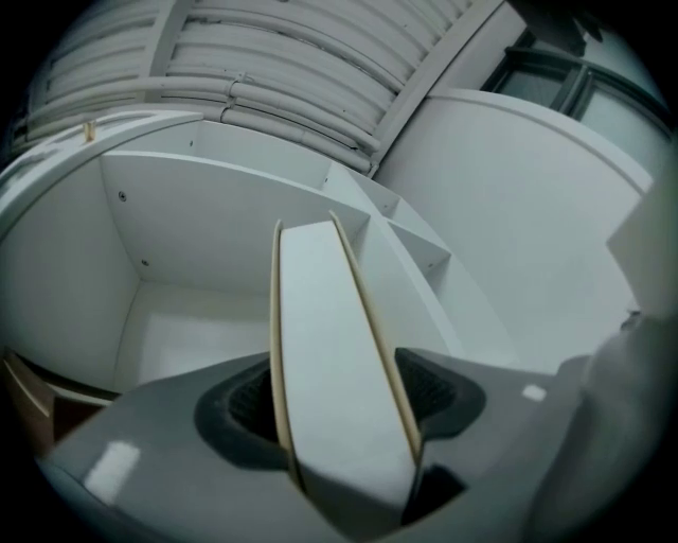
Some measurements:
the book near (x=331, y=340) compared to point (x=341, y=204), nearer	The book near (x=331, y=340)
point (x=427, y=311) distance from lens	143 mm
nearer the camera, point (x=444, y=303) or point (x=339, y=141)	Point (x=444, y=303)
